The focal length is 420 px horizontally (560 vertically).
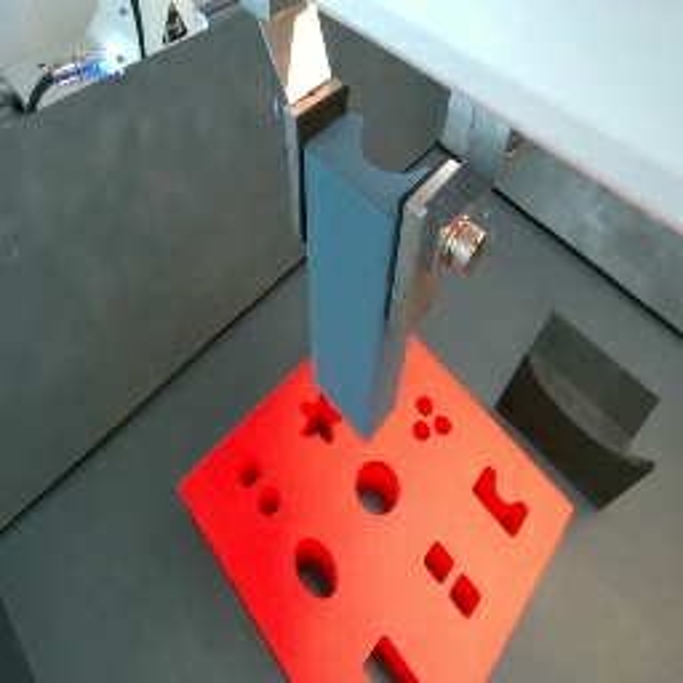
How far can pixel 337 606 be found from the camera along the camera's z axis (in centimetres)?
29.6

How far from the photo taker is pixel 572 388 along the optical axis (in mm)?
448

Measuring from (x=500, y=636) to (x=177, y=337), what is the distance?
0.34 meters

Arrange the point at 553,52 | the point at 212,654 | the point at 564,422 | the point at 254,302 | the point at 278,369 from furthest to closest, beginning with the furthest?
the point at 254,302 > the point at 278,369 > the point at 564,422 > the point at 212,654 > the point at 553,52

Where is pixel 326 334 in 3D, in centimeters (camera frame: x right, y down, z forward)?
(-0.3, -0.3, 17.1)

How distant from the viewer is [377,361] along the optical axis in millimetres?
154

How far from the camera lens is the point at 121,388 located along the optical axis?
1.280 feet

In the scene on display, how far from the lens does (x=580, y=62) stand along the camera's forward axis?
0.199ft

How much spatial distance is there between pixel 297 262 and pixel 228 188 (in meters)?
0.11

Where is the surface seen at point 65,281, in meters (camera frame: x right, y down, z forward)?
(-0.230, -0.041, 0.356)

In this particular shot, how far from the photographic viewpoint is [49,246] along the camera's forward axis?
34.6cm

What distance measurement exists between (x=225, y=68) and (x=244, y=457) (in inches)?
11.68

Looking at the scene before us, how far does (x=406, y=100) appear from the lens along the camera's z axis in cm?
55.2

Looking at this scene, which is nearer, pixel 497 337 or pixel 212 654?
pixel 212 654

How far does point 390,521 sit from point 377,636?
0.06 meters

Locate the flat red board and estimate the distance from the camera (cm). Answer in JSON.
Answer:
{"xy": [294, 574], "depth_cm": 30.3}

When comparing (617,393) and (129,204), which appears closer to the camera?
(129,204)

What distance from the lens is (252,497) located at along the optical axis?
32.6 cm
